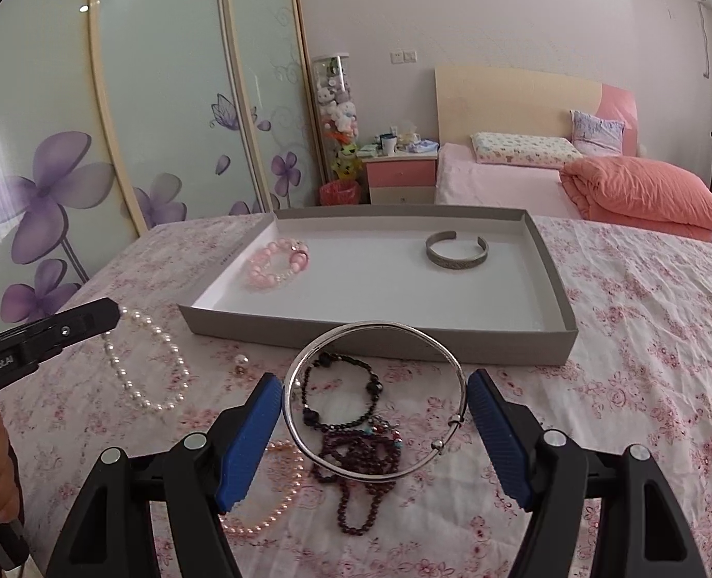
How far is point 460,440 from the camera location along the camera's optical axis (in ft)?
0.54

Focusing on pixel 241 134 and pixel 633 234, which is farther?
pixel 241 134

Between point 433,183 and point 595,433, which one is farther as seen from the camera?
point 433,183

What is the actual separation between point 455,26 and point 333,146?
1223 millimetres

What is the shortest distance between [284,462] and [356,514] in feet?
0.18

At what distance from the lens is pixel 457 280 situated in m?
0.29

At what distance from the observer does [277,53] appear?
151.3 centimetres

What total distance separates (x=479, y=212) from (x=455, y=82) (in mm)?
1883

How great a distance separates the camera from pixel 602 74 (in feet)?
4.24

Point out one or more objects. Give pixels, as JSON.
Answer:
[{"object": "black bead bracelet", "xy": [340, 392]}, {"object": "thin silver bangle", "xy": [376, 398]}, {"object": "floral bedspread", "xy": [661, 398]}, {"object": "pink pearl strand", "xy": [273, 506]}, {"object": "dark red bead strand", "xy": [360, 453]}]

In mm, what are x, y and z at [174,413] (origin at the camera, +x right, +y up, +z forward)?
(-142, -95, 205)

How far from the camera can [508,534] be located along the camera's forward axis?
0.11m

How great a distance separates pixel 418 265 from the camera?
31.5 cm

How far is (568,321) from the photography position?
0.611 feet

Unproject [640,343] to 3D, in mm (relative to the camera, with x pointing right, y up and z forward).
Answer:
(232, -44, 180)

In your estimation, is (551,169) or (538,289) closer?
(538,289)

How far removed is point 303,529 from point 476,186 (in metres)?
1.42

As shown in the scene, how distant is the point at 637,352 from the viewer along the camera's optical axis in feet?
0.57
